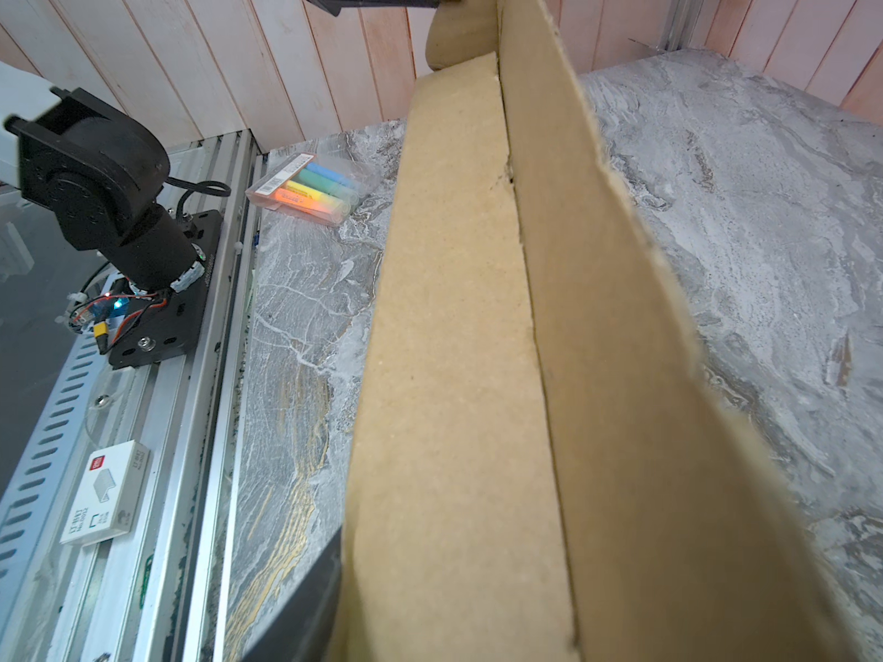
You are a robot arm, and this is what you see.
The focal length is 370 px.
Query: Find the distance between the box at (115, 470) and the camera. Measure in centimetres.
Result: ~25.0cm.
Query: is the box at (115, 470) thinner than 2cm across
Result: No.
